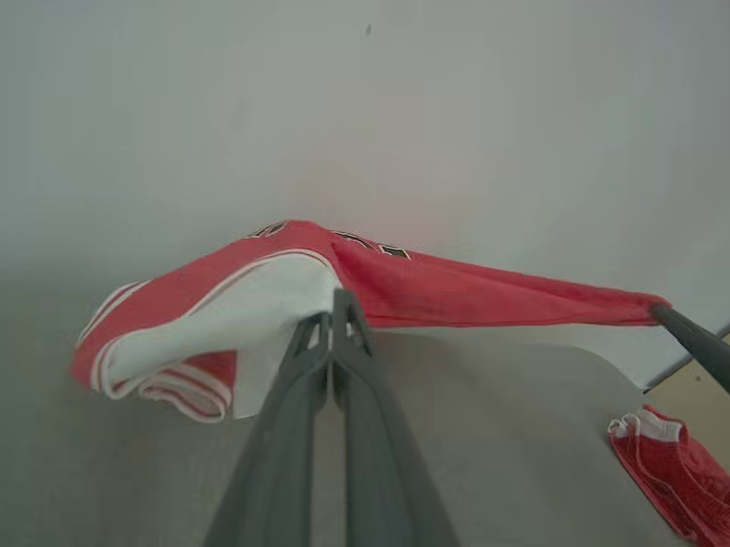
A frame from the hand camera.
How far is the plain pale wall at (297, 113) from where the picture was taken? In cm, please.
33.5 cm
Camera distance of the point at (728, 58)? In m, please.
0.484 m
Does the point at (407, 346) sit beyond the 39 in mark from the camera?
Nope
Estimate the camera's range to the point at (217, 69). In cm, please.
28.8 cm
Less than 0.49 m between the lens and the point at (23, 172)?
Yep
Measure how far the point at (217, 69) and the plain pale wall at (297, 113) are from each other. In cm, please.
7.8 cm
